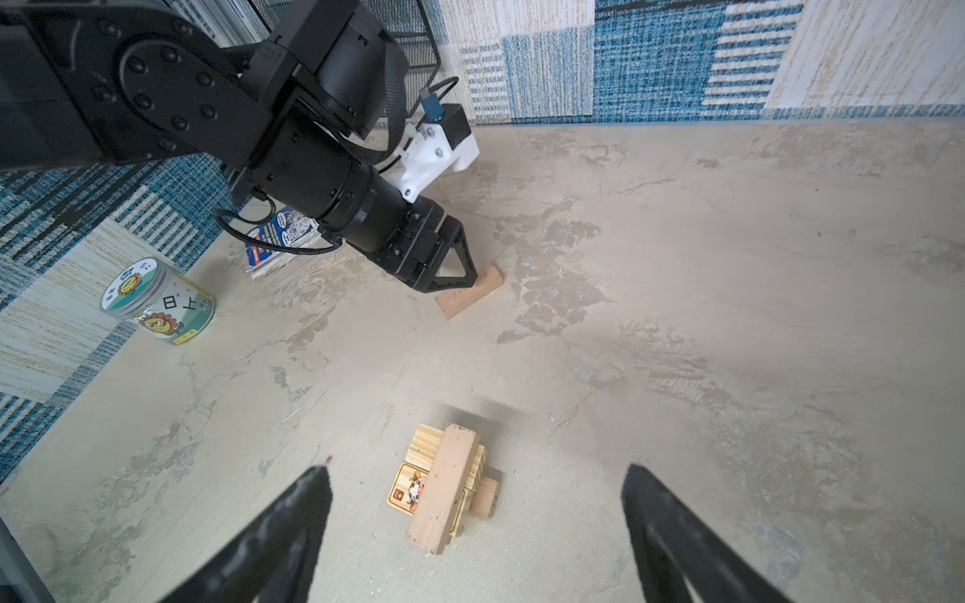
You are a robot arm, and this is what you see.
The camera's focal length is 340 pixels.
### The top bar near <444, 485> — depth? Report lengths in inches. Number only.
9.3

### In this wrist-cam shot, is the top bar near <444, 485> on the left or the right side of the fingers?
left

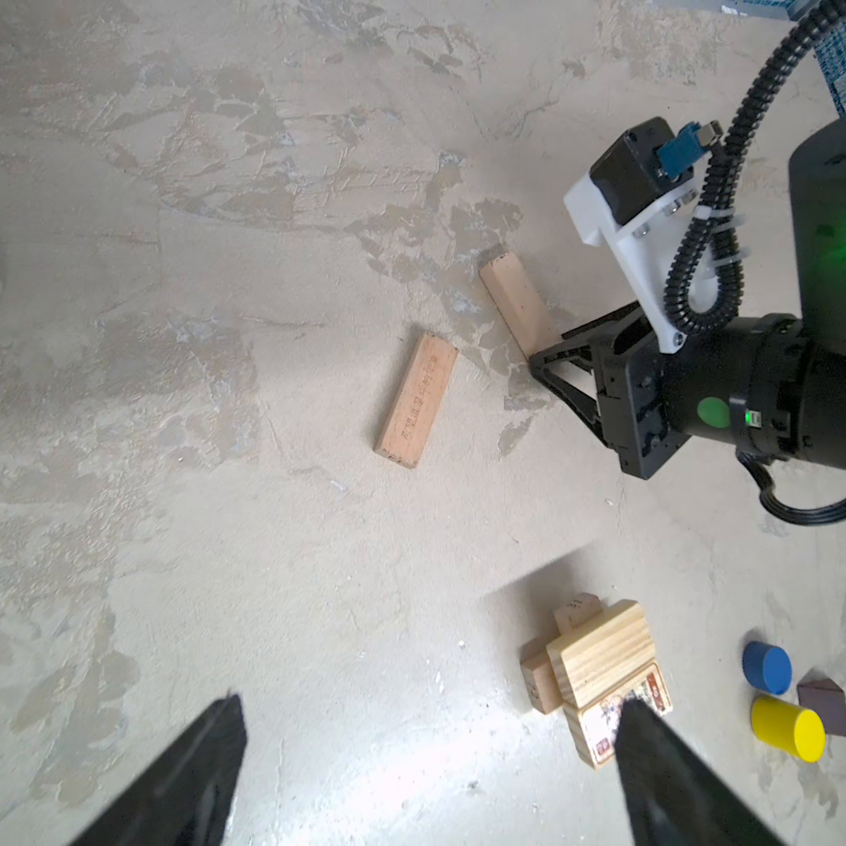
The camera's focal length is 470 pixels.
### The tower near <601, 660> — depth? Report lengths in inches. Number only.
10.1

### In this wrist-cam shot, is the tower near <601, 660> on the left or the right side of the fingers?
right

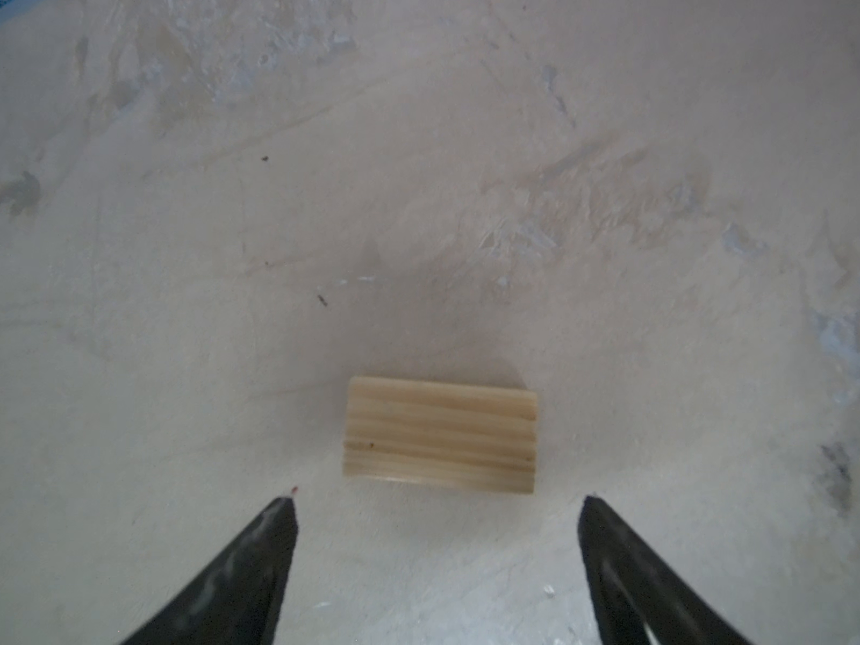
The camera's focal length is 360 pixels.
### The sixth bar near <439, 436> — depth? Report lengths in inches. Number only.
4.5

